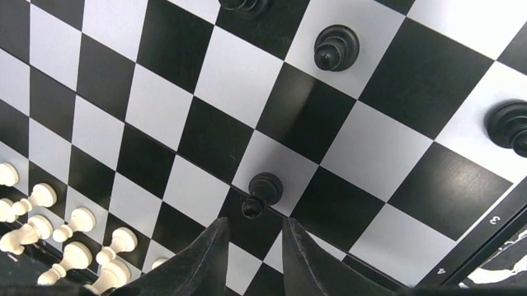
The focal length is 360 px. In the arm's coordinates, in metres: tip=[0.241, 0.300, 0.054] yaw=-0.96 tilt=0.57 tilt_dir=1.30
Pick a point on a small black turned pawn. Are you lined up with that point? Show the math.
Small black turned pawn: pixel (266, 184)
Going straight down, the gripper lands at: (269, 208)
Gap right in the picture ≈ -0.001 m
Gap up in the picture ≈ 0.012 m
Picture right, in the arm's axes = (cos(yaw), sin(yaw)) = (cos(-0.96), sin(-0.96)) = (0.574, -0.819)
Picture up, in the arm's axes = (-sin(yaw), cos(yaw)) = (0.819, 0.574)
Move = gap right × picture right + gap up × picture up = -0.001 × (0.574, -0.819) + 0.012 × (0.819, 0.574) = (0.009, 0.008) m
New position = tip + move = (0.241, 0.300) + (0.009, 0.008) = (0.250, 0.308) m
Length of the move = √(0.009² + 0.008²) = 0.012 m
Lined up (within 0.02 m)? 0.012 < 0.02, so yes
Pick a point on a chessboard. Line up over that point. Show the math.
Chessboard: pixel (154, 96)
Going straight down, the gripper lands at: (269, 208)
Gap right in the picture ≈ -0.059 m
Gap up in the picture ≈ 0.045 m
Picture right, in the arm's axes = (cos(yaw), sin(yaw)) = (cos(-0.96), sin(-0.96)) = (0.574, -0.819)
Picture up, in the arm's axes = (-sin(yaw), cos(yaw)) = (0.819, 0.574)
Move = gap right × picture right + gap up × picture up = -0.059 × (0.574, -0.819) + 0.045 × (0.819, 0.574) = (0.003, 0.074) m
New position = tip + move = (0.241, 0.300) + (0.003, 0.074) = (0.244, 0.374) m
Length of the move = √(0.003² + 0.074²) = 0.074 m
Lined up already (within 0.02 m)? 0.074 ≥ 0.02, so no
